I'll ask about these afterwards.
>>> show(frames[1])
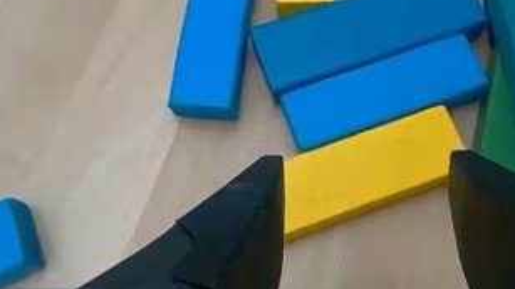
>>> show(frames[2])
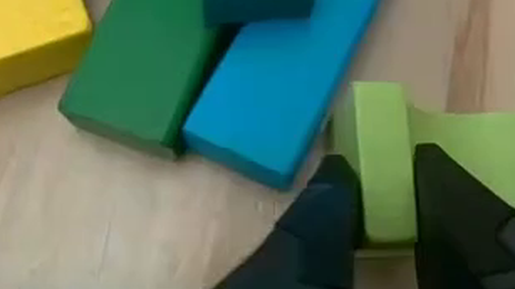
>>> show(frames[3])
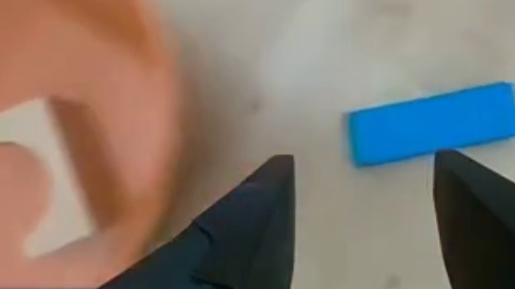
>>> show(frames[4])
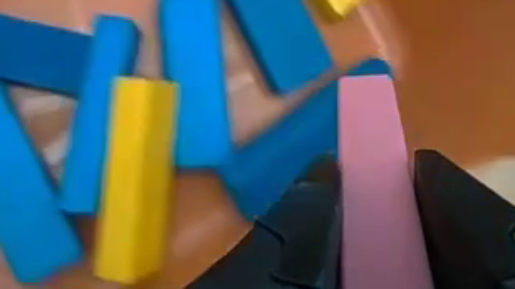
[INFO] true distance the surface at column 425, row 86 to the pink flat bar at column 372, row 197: 170 millimeters
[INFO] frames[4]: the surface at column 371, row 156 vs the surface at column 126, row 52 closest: the surface at column 371, row 156
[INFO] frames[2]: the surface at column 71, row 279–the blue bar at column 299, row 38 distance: 66 millimeters
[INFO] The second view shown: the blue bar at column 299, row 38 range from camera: 112 millimeters
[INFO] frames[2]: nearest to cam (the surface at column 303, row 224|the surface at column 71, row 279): the surface at column 303, row 224
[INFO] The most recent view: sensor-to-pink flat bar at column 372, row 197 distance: 94 millimeters
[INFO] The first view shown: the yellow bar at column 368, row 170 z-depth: 187 millimeters
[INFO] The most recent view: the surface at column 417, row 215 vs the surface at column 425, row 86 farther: the surface at column 425, row 86
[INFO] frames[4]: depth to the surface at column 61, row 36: 218 millimeters
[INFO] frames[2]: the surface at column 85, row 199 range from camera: 117 millimeters
